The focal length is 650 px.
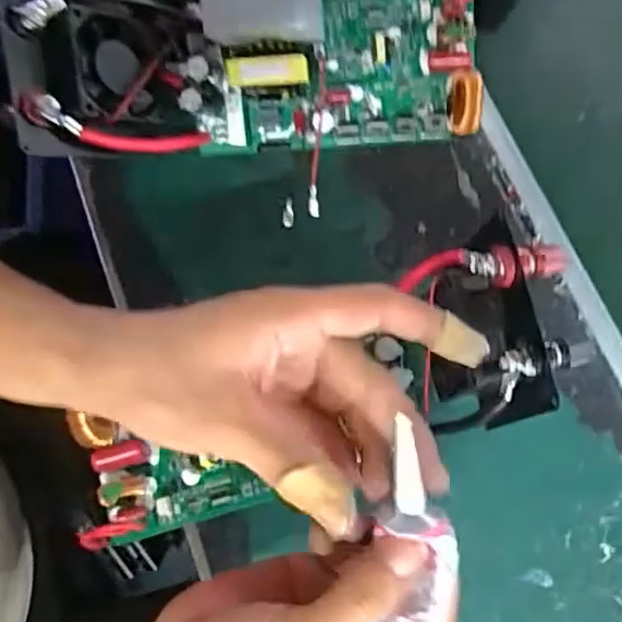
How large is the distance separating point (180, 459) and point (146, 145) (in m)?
0.19

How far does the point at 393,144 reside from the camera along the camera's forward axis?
444mm

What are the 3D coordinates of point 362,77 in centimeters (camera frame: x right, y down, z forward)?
(3.6, -15.7, 43.3)

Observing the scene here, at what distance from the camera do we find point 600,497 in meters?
0.36

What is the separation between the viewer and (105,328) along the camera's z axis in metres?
0.26

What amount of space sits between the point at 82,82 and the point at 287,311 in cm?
22.2

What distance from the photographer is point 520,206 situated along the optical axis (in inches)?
16.74

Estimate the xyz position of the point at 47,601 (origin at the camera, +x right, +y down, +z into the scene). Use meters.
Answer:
(-0.183, 0.204, 0.468)

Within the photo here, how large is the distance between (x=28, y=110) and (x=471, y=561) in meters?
0.36

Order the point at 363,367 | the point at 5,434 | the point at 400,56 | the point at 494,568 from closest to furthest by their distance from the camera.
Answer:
the point at 363,367, the point at 494,568, the point at 400,56, the point at 5,434

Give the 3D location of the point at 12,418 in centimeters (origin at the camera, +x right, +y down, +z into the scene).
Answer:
(-21.9, 8.0, 49.6)

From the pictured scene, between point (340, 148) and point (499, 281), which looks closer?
point (499, 281)

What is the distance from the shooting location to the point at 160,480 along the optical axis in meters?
0.38

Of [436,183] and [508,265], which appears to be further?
[436,183]

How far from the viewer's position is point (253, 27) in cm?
39.9

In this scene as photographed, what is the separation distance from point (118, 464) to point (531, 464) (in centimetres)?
23.9

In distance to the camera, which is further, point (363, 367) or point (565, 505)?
point (565, 505)

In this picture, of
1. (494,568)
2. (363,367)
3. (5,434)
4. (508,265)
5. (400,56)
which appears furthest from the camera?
(5,434)

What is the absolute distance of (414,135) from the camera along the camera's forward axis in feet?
1.44

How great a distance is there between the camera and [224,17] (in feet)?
1.29

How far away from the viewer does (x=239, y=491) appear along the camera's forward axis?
1.225 feet

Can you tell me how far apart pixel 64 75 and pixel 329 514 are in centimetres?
29.8

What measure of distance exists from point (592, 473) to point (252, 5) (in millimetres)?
341
